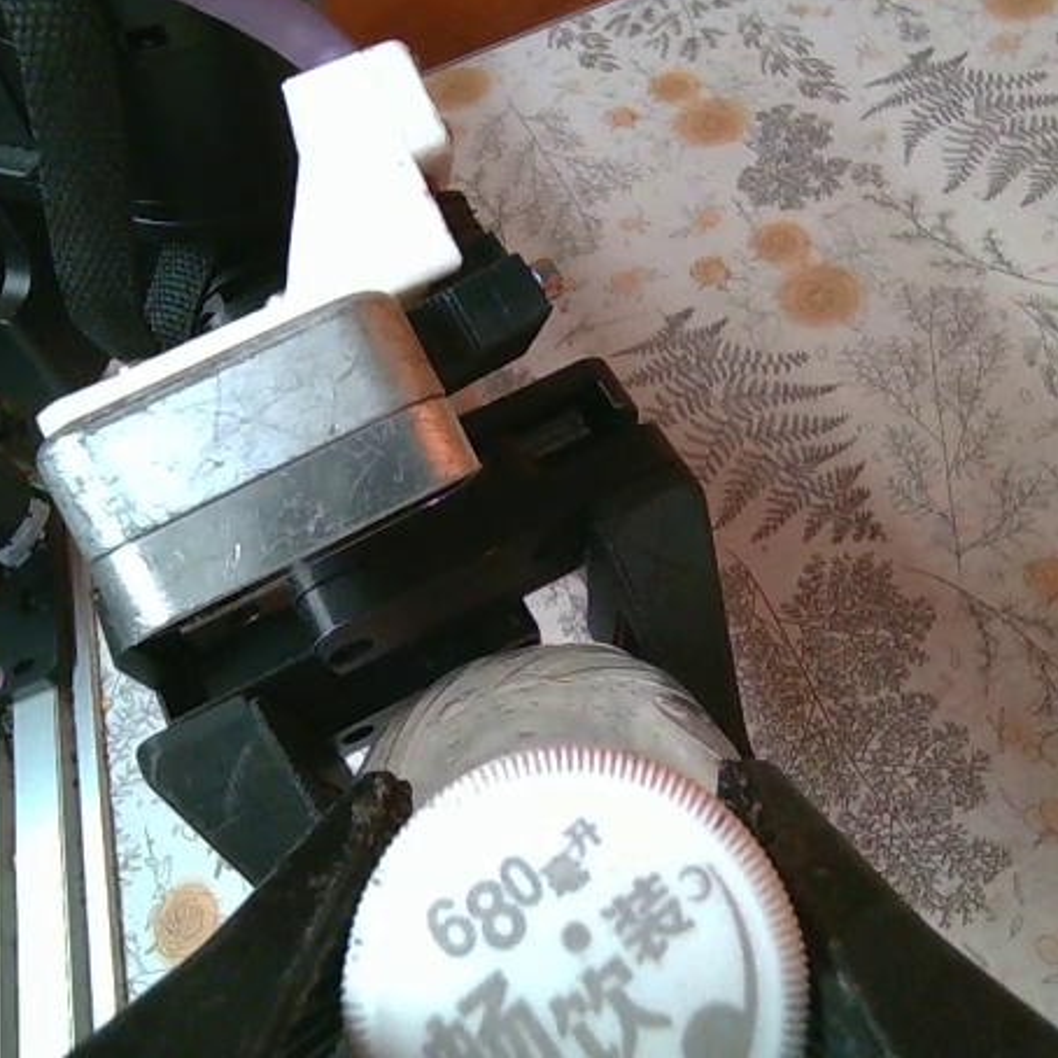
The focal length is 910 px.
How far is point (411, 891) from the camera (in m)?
0.066
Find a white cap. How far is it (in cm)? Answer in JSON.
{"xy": [576, 905], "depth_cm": 6.6}
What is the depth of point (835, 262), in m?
0.455
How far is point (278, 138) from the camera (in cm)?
16.1
